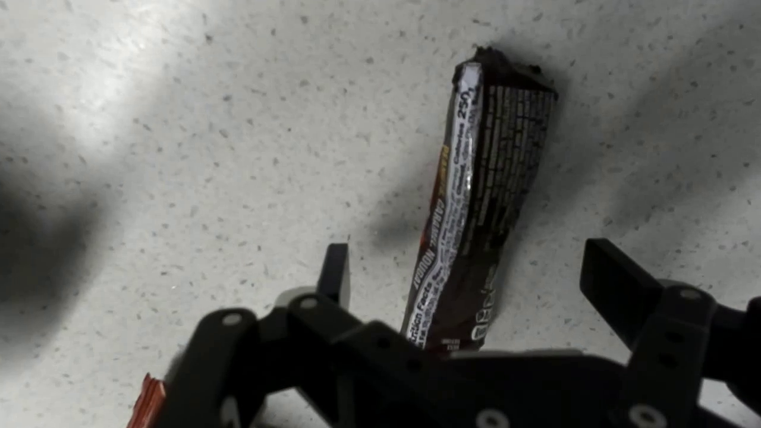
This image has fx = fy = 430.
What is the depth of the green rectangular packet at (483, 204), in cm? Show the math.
True size: about 3.3 cm
Edges: (433, 191), (519, 214)
Size in pixels = sqrt((519 - 433)^2 + (214 - 191)^2) = 89 px
Depth = focal length * true size / size in pixels = 430 * 3.3 / 89 = 15.9 cm
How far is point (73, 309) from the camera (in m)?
0.185
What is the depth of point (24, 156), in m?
0.159
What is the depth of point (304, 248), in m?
0.181
